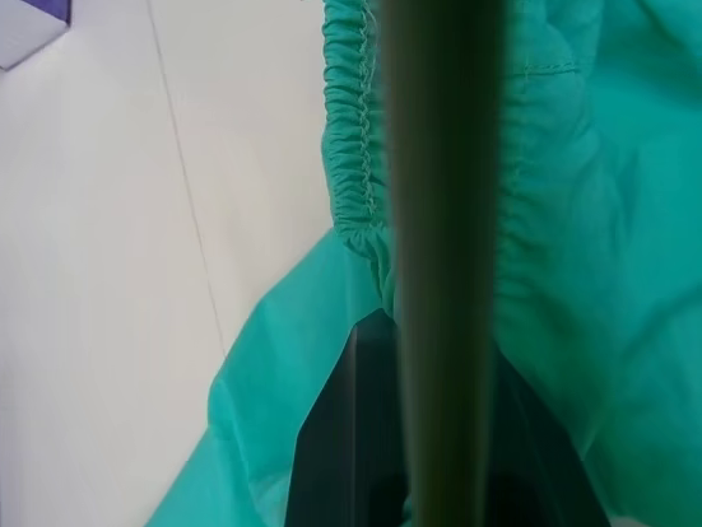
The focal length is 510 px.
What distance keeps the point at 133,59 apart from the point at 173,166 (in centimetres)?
8.9

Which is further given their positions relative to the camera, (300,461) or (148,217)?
(148,217)

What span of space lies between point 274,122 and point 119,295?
0.424ft

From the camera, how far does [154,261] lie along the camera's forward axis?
10.14 inches

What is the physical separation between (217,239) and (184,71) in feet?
0.329

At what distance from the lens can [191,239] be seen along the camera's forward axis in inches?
9.57

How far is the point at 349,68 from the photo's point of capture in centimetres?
9.8

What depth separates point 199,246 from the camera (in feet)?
0.784

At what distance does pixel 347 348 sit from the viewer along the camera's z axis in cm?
7.7

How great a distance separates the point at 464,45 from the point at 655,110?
8.2 centimetres

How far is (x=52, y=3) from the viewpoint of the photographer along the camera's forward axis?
1.126 ft

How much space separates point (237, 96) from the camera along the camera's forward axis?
240mm

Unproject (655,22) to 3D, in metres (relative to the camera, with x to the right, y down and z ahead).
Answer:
(0.076, -0.060, 0.123)

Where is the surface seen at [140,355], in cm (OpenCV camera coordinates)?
(-10.4, 4.6, 25.1)

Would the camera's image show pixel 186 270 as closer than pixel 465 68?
No

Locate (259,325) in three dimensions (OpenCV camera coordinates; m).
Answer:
(-0.035, 0.024, 0.194)

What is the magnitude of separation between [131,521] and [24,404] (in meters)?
0.132

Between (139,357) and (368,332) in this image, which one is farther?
(139,357)

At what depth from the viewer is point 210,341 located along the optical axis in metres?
0.224

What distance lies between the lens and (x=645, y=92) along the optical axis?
125mm

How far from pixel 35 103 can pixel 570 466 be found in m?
0.420
